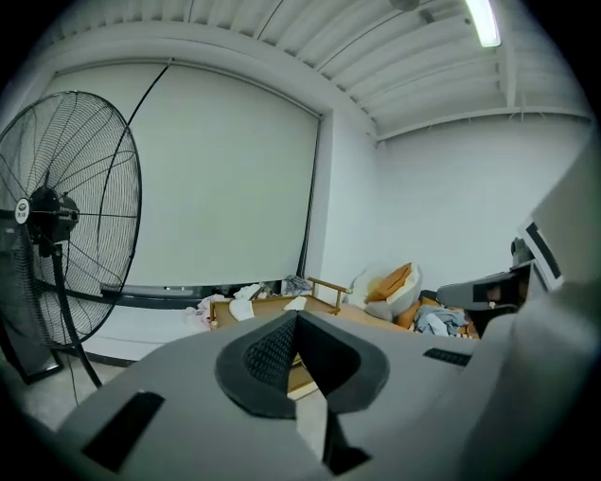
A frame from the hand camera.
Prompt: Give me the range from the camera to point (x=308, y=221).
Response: 4.9 feet

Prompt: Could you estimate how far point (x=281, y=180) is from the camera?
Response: 4.1 feet

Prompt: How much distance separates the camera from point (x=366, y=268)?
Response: 5.9 feet

